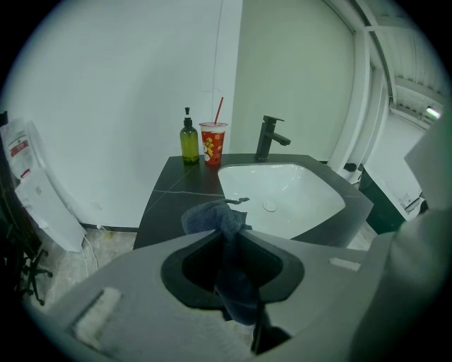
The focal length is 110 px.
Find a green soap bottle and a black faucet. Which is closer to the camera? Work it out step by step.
Green soap bottle: at (188, 141), depth: about 31.5 cm
Black faucet: at (268, 138), depth: about 39.1 cm
Comparison: 31.5 < 39.1
Closer to the camera: green soap bottle
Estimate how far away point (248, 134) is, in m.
0.73
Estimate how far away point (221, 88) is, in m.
0.37
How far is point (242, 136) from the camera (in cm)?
72.8
